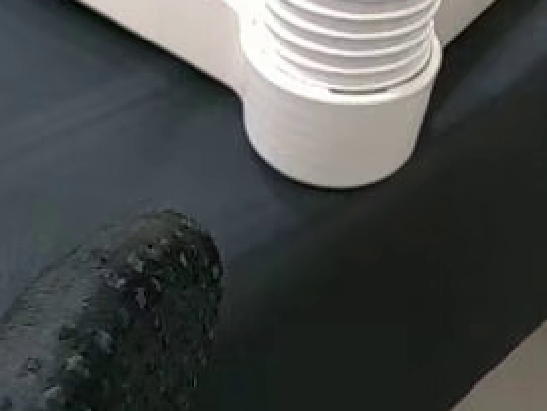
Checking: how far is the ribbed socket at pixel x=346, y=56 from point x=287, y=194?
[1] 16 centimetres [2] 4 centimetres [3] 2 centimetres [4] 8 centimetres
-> 2
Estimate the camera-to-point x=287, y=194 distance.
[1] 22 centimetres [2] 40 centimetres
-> 1
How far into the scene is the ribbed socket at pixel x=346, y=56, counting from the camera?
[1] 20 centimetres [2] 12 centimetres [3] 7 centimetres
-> 1
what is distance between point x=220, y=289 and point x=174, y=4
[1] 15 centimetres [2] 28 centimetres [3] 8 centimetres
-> 1
